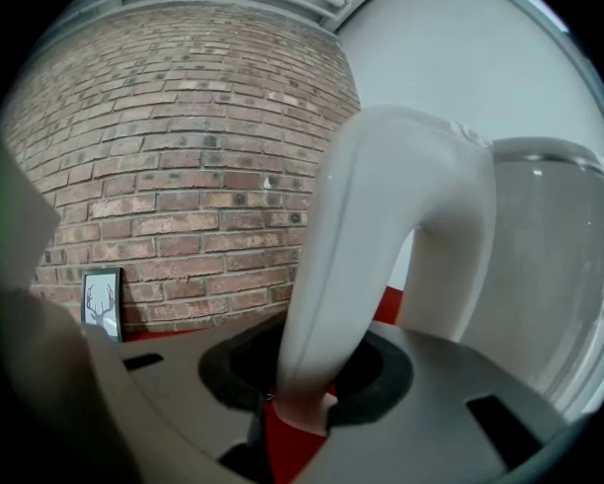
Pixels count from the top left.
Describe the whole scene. A thick, pale curved handle rises through the middle of a wide-angle view, with a clear, rounded container to its right. Behind them is a brick wall next to a plain pale wall, and a small framed picture of an antlered animal stands at the left. Parts of a grey gripper and some red surface show along the bottom.
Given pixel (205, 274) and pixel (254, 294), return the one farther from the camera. Pixel (254, 294) is further.
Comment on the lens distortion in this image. The image has strong fisheye distortion, with the brick rows visibly curving and the corners going dark.
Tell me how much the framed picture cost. The photo doesn't show what the framed picture cost, so I can't tell.
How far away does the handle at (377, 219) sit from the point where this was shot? Estimated at 0.052 m.
